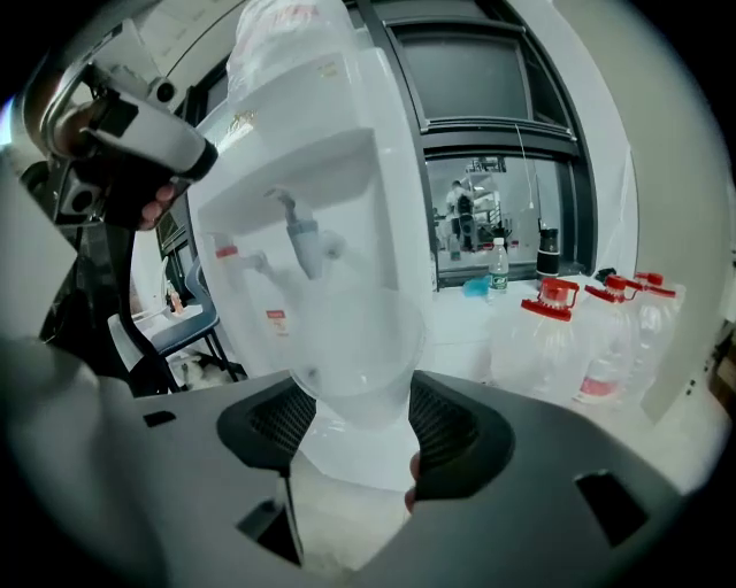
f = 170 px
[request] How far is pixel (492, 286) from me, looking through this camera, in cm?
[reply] 50.8 cm
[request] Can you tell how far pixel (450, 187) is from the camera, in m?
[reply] 0.770 m
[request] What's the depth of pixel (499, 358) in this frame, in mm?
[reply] 324 mm
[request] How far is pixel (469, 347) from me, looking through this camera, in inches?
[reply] 15.2 in
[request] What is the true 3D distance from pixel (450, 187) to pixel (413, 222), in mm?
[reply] 893 mm
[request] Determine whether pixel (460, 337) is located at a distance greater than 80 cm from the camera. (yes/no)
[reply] No
